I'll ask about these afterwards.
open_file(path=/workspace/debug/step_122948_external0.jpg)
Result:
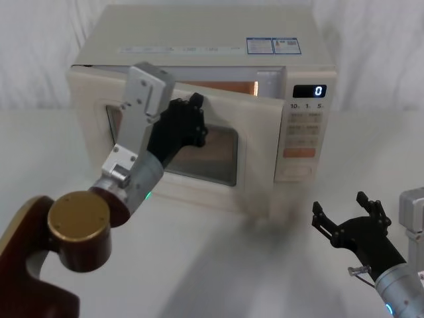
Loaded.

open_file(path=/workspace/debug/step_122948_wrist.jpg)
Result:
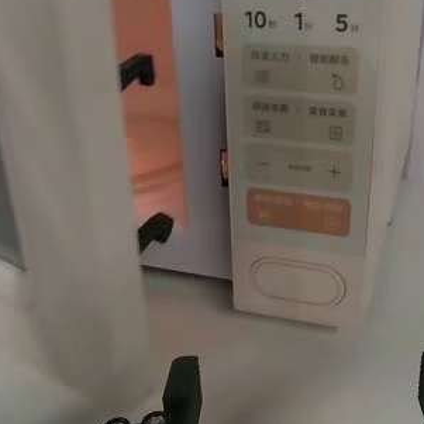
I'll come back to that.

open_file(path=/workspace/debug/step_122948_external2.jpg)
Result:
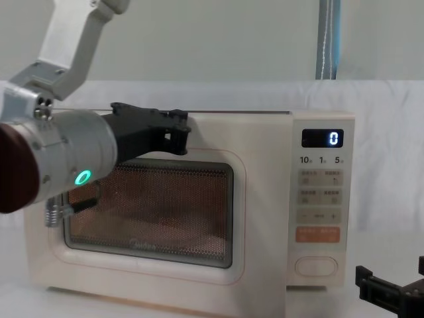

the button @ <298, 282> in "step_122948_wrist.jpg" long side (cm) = 5.7
